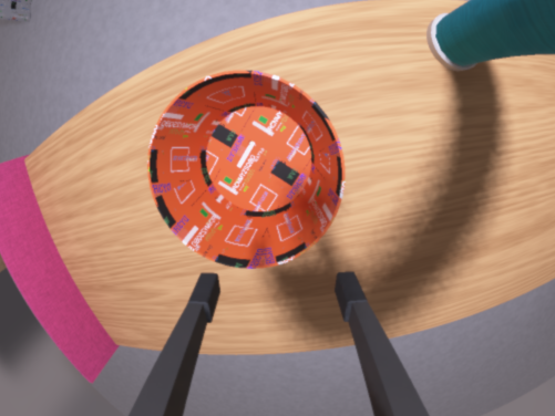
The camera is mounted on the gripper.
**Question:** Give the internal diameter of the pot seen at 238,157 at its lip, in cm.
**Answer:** 21.6 cm

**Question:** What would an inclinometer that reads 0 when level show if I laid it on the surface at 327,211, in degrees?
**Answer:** 74 deg

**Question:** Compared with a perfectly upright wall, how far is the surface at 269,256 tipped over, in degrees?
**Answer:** 16 deg

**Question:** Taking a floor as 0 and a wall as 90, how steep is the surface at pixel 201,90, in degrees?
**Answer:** 74 deg

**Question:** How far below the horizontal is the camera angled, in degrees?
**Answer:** 69 deg

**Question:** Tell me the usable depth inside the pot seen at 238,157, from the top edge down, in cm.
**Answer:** 10.6 cm

